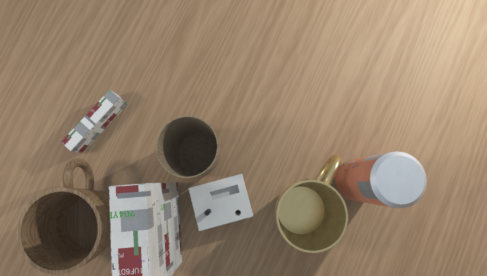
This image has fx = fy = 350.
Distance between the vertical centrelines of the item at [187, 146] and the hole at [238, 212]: 90 mm
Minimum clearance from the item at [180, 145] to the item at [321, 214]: 80 mm
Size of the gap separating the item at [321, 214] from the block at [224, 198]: 26 mm
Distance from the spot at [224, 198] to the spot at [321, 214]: 127 mm
